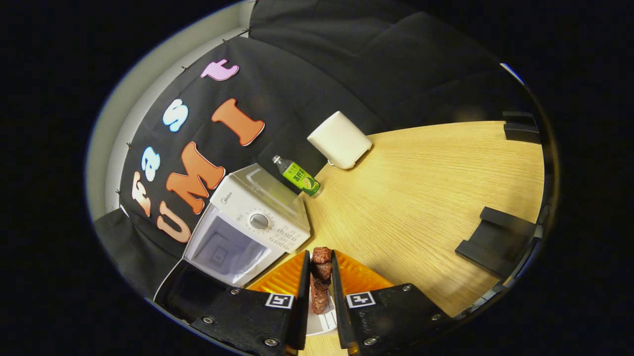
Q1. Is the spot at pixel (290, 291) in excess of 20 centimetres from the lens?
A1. No

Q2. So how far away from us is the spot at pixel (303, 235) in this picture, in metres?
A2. Depth: 0.327 metres.

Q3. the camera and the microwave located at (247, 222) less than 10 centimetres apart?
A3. No

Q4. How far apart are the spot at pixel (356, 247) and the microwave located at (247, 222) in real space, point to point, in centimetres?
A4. Best guess: 21.9 centimetres.

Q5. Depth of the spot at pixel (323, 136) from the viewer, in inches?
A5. 16.1 inches from the camera.

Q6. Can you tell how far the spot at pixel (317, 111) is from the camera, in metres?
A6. The camera is 0.771 metres from the spot at pixel (317, 111).

